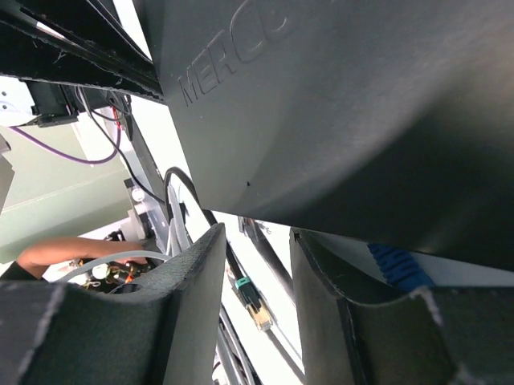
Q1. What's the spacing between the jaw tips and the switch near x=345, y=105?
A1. roughly 3.7 inches

